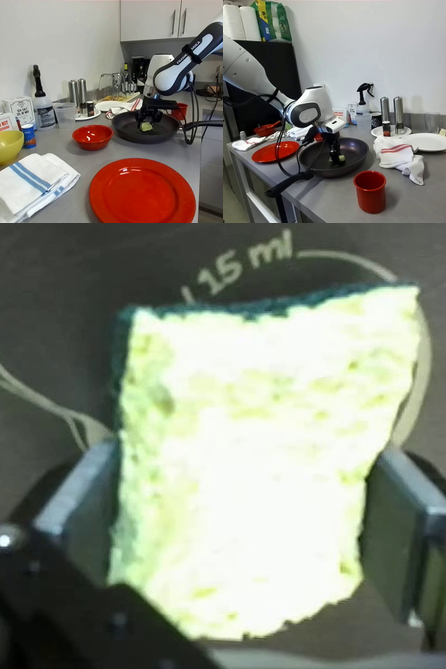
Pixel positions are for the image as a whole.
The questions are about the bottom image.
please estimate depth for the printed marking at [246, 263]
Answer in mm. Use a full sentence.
The printed marking at [246, 263] lies at roughly 149 mm from the camera.
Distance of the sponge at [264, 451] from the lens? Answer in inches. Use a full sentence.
From the lens, the sponge at [264, 451] is about 5.7 in away.
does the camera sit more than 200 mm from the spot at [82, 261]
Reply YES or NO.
NO.
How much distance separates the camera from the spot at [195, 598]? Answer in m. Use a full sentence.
From the lens, the spot at [195, 598] is about 0.153 m away.
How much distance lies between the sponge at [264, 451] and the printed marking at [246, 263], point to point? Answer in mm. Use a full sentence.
The distance separating the sponge at [264, 451] and the printed marking at [246, 263] is roughly 35 mm.
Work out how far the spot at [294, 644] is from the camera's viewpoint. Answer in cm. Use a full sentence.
In camera coordinates, the spot at [294, 644] has a depth of 20.5 cm.
